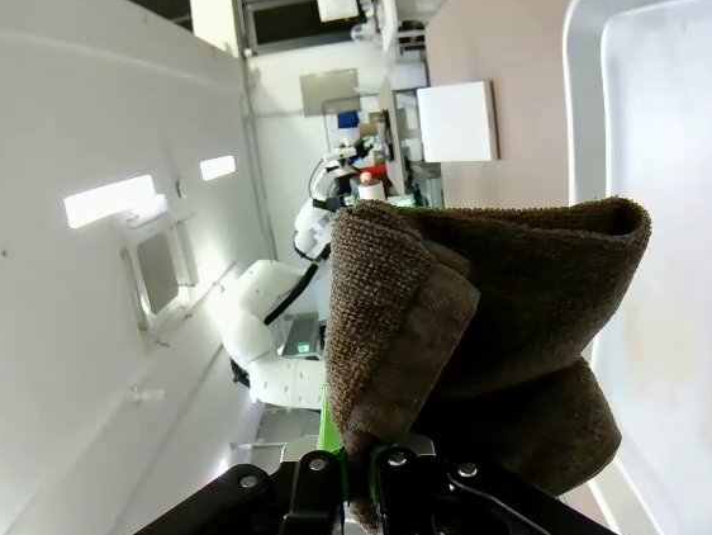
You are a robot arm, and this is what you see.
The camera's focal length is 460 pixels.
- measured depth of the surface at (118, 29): 279 centimeters
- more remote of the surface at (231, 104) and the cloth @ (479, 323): The surface at (231, 104)
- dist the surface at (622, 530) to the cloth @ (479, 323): 27 centimeters
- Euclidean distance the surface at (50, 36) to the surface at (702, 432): 301 centimeters
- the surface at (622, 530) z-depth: 25 centimeters
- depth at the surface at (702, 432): 20 centimeters
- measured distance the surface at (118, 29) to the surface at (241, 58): 291 centimeters
